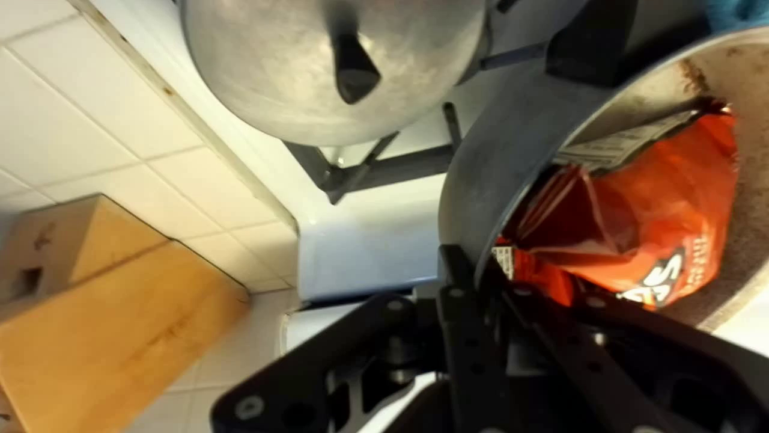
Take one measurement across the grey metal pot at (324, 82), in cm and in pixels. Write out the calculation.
Real span: about 13.7 cm
Opposite edges: (200, 73), (463, 73)
Span in the image = 463 - 200 = 263 px
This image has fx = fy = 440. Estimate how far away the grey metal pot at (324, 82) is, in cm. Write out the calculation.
Depth = focal length * real span / span in the image = 440 * 13.7 / 263 = 22.9 cm
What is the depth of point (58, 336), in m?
0.310
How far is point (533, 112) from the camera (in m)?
0.139
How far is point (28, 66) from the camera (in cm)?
26.7
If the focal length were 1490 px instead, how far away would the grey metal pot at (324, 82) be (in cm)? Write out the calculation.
Depth = focal length * real span / span in the image = 1490 * 13.7 / 263 = 77.6 cm
